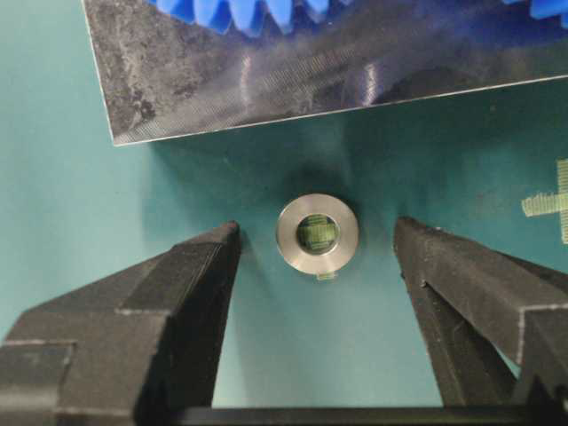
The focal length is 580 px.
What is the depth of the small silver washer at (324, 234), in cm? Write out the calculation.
Real span ≈ 2.4 cm
Edges: (276, 234), (358, 234)
Span in pixels = 358 - 276 = 82 px
Distance from the camera = focal length × real span / span in pixels = 580 × 2.4 / 82 = 17.0 cm
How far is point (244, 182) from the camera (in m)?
0.168
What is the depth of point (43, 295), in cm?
18.0
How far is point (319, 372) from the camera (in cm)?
18.2
